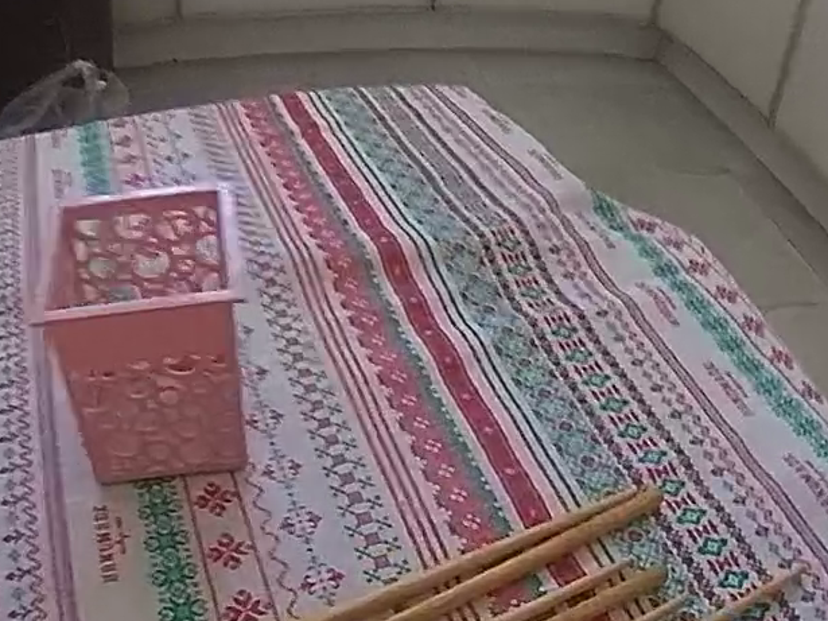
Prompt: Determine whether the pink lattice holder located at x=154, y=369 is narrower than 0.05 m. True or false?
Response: False

